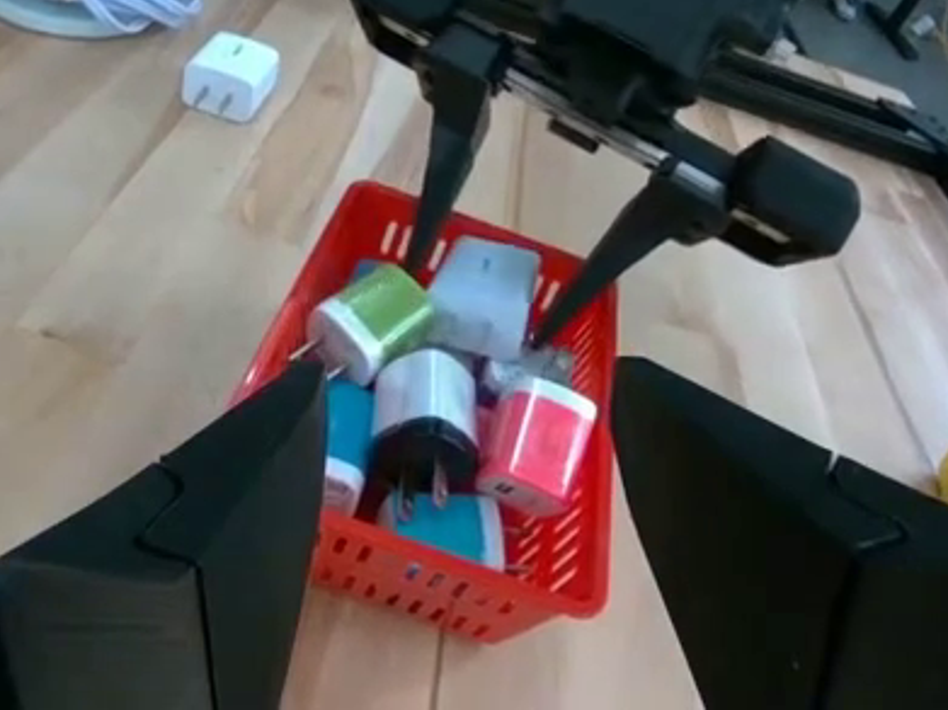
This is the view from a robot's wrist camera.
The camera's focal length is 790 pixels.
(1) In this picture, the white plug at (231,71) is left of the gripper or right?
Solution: Left.
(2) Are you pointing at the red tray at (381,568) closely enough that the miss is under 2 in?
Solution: No.
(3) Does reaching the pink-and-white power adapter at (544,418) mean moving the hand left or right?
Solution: Right.
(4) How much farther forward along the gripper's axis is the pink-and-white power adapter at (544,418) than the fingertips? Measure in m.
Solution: 0.119 m.
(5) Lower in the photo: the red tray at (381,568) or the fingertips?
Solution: The red tray at (381,568).
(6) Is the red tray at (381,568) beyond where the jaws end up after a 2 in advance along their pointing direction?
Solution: Yes.
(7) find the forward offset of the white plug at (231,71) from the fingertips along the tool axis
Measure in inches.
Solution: 13.1 in.
